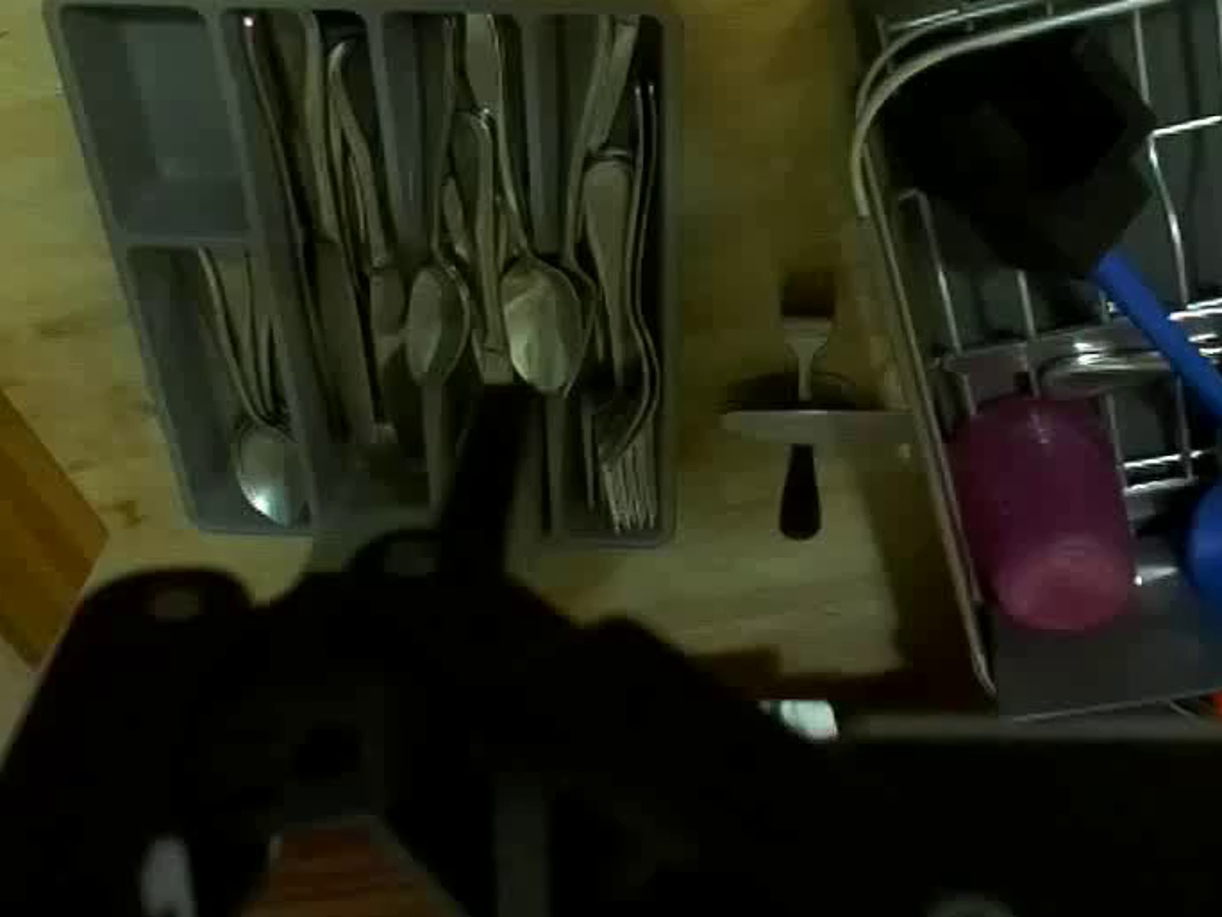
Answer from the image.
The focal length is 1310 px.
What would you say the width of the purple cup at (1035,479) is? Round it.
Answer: Approximately 7 cm.
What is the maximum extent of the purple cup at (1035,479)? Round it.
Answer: Approximately 10 cm.
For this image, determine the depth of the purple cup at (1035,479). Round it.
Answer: Approximately 56 cm.
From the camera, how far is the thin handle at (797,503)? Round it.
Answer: Approximately 71 cm.
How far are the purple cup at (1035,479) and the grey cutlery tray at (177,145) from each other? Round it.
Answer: Approximately 41 cm.
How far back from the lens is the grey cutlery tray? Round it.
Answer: Approximately 61 cm.
